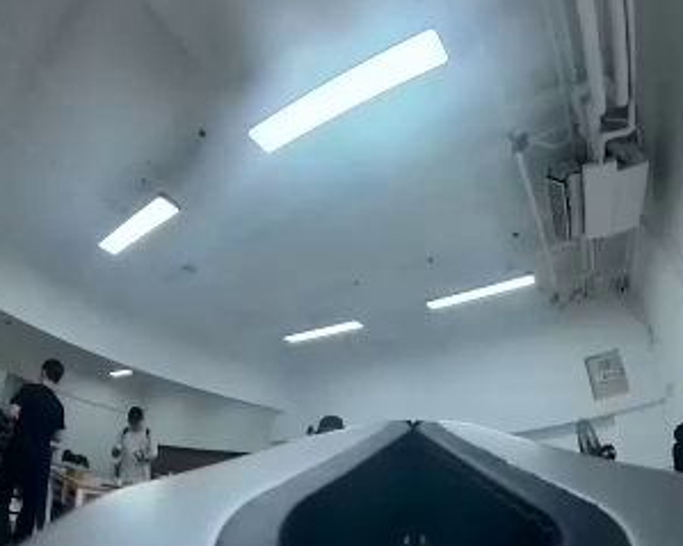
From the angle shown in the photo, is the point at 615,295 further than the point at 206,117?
Yes

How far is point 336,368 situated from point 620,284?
4.71 metres

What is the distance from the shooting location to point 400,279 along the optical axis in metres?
4.52

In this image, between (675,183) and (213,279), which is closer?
(675,183)

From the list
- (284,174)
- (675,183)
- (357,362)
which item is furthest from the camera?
(357,362)

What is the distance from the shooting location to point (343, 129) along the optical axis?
9.220ft

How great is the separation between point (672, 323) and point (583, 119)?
2.51 m

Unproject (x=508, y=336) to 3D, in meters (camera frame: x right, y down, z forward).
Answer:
(2.321, 0.947, 4.452)

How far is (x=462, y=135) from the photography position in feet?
8.82

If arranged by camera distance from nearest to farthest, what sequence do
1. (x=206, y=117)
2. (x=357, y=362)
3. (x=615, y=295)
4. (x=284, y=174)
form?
(x=206, y=117) < (x=284, y=174) < (x=615, y=295) < (x=357, y=362)

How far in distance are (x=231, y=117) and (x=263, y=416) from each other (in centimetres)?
532.3

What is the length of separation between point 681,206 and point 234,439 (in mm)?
7663

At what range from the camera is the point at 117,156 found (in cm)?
325.7

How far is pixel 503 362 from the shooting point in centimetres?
436.7

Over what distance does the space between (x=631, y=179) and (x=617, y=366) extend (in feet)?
9.11

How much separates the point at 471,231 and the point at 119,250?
3.57m

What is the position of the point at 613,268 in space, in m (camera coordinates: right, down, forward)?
(3.466, -0.012, 3.557)

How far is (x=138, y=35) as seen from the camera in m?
2.25

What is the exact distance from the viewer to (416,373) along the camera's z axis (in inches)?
200.85

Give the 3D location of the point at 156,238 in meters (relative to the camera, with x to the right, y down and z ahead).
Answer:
(-2.339, -0.402, 4.248)

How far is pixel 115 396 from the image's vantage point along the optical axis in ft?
24.61

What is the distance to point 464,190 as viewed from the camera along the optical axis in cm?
312.8

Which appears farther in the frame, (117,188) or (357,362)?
(357,362)
